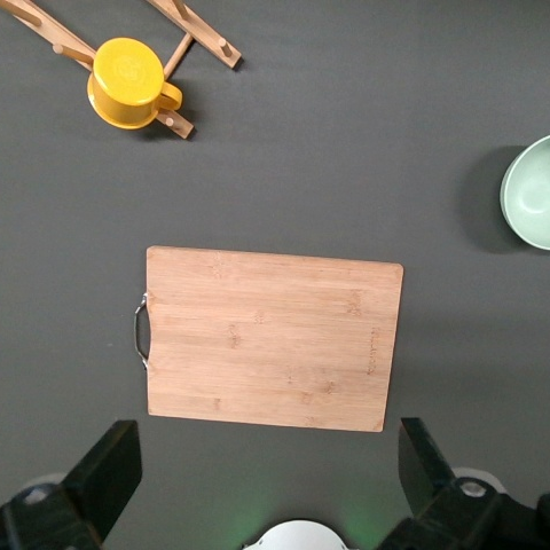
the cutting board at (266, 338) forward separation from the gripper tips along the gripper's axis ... 0.43 metres
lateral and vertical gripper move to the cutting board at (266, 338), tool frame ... Left: 0.03 metres; down: 0.05 metres
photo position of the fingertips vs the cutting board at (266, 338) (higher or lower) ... Lower
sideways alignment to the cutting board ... Left: 0.03 metres
